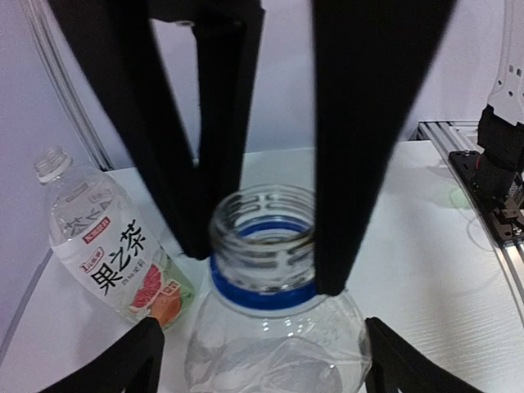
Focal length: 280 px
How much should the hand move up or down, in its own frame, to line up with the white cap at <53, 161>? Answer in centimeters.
up by 3.8 cm
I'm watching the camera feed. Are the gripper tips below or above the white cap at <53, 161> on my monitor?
below
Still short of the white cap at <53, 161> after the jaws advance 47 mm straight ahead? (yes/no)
yes
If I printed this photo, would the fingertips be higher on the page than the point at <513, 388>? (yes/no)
yes
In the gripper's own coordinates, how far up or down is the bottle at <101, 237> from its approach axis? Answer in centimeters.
down by 2.3 cm
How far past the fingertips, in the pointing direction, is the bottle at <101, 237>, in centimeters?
9.2 cm
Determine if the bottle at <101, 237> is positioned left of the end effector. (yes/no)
yes
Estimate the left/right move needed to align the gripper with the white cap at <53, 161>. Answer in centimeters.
left by 15.1 cm
